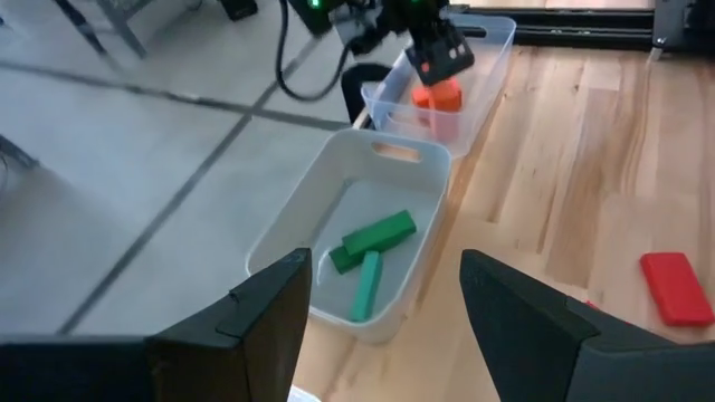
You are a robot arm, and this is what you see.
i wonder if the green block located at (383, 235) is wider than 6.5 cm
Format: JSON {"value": false}
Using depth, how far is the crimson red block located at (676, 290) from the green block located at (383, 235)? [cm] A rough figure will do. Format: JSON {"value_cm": 25}
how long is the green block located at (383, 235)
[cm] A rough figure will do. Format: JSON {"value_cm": 7}
